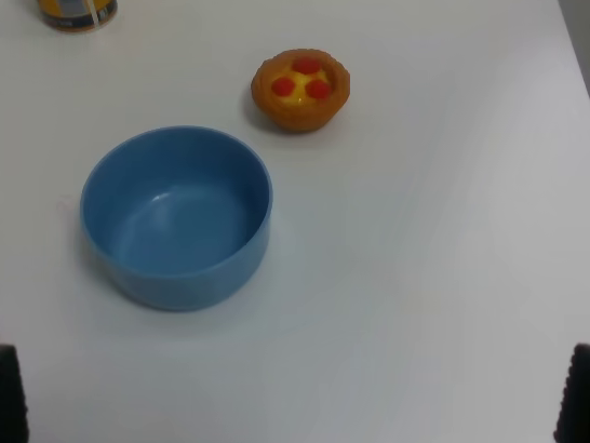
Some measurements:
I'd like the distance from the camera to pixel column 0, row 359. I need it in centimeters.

11 cm

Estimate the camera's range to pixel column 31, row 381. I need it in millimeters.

362 mm

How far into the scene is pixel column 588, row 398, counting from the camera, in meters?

0.11 m

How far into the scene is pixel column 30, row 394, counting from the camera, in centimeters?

36 cm

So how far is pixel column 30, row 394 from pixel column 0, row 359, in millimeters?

278 mm

